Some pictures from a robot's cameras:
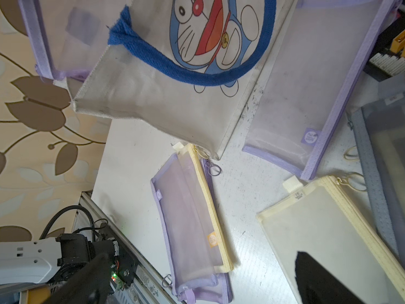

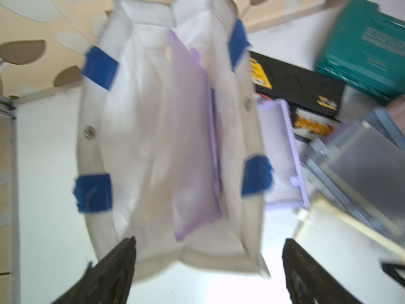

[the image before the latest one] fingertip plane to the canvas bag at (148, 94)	16.4 cm
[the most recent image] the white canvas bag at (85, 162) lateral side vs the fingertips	Left
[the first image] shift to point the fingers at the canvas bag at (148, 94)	Left: 6.2 cm; up: 5.7 cm
